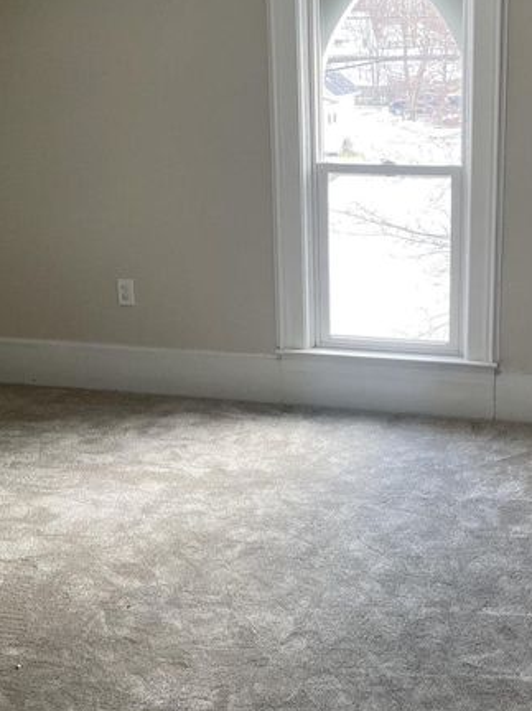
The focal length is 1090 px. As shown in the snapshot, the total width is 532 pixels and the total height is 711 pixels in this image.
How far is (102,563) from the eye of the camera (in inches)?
129

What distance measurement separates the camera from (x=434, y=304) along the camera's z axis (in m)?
4.32

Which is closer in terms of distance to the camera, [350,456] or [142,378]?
[350,456]

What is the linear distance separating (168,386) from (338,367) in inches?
30.2

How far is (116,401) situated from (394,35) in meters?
1.88

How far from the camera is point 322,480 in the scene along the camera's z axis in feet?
12.4

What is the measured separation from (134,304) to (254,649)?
216 cm

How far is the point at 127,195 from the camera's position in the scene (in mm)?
4519

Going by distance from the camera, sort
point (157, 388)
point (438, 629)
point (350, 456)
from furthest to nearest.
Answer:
point (157, 388), point (350, 456), point (438, 629)

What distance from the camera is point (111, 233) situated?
4.60m

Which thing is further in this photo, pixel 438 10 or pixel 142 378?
pixel 142 378

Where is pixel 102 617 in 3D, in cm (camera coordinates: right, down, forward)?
(-43, 69, 299)

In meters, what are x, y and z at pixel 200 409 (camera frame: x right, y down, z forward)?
(-0.26, 0.22, 4.51)

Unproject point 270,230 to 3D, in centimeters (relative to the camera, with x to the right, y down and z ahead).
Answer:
(2, -50, 436)

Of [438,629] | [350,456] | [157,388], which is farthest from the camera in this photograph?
[157,388]

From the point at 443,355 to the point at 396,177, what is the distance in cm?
73

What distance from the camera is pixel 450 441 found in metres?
4.04

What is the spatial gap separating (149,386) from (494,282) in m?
1.56

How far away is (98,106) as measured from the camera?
14.6 ft

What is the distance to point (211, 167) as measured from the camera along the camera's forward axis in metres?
4.36

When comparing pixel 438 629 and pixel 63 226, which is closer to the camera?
pixel 438 629

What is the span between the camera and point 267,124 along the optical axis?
13.9ft

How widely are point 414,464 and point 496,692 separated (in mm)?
1344
